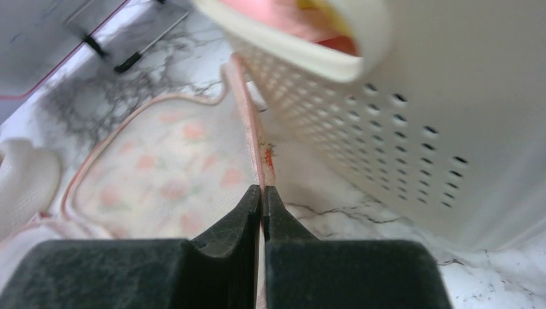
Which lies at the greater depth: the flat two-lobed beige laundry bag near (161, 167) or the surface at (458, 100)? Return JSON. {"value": "flat two-lobed beige laundry bag near (161, 167)"}
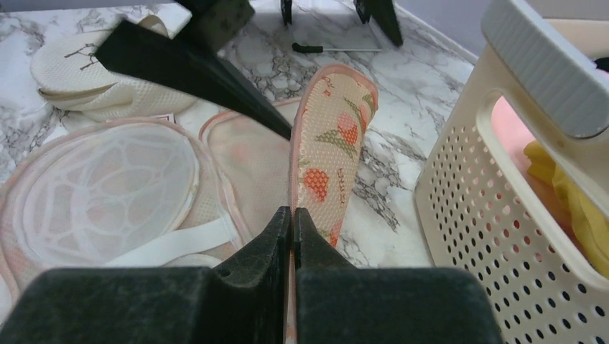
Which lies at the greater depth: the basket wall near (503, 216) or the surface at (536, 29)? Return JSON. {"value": "basket wall near (503, 216)"}
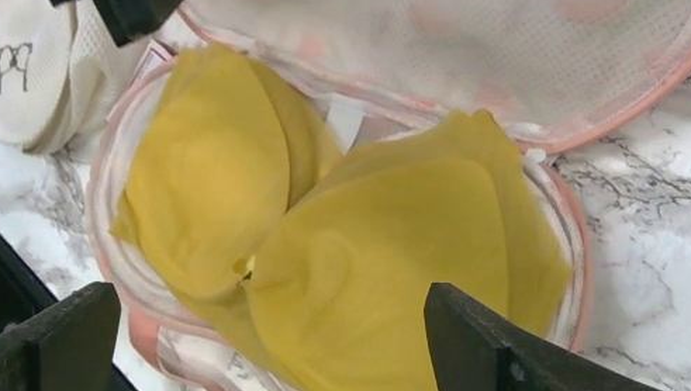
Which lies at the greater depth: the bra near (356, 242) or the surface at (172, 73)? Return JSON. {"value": "surface at (172, 73)"}
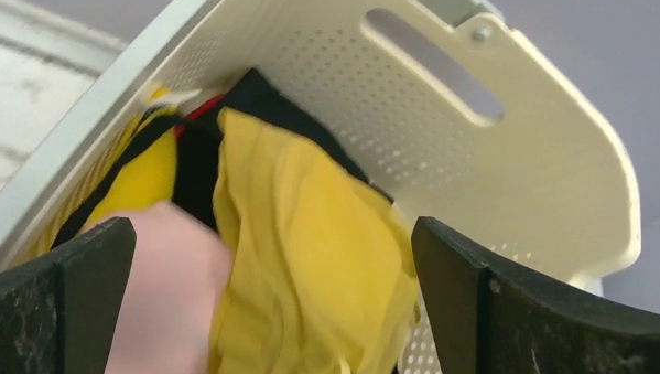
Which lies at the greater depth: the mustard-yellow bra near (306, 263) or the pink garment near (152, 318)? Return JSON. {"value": "mustard-yellow bra"}
